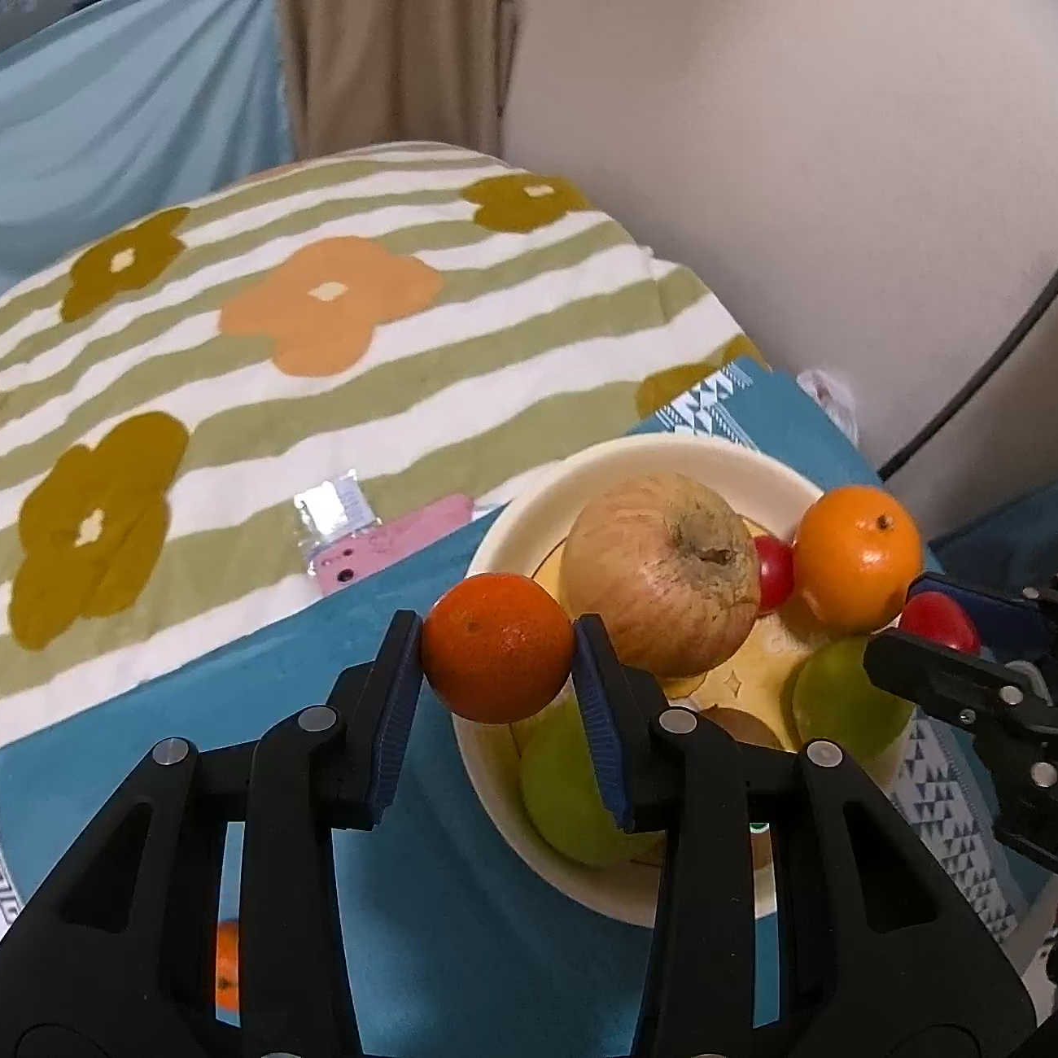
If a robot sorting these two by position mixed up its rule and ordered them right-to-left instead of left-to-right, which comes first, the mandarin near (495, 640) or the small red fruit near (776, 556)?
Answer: the small red fruit
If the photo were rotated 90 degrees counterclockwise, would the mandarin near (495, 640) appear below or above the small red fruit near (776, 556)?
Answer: below
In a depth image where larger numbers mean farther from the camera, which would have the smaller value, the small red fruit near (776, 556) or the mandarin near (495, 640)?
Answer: the mandarin
